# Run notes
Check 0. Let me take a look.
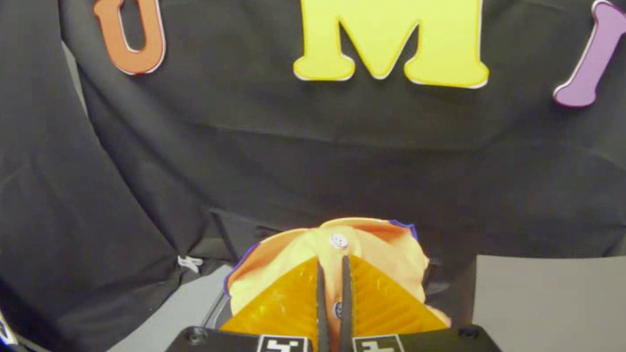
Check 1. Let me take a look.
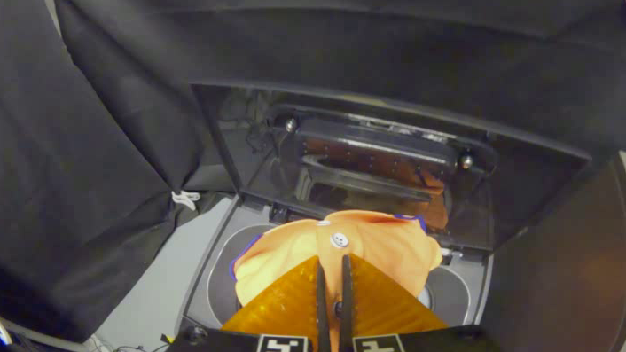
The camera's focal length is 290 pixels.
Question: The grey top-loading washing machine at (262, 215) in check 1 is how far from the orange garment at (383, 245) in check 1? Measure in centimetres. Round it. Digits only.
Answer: 27

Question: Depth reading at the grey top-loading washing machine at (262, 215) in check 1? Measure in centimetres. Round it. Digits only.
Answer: 39

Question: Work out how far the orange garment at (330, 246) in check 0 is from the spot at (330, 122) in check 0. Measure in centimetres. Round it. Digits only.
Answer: 49

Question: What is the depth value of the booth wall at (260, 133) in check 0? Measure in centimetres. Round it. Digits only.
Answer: 70

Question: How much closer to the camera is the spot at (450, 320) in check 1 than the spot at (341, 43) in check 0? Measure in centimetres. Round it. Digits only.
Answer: 15

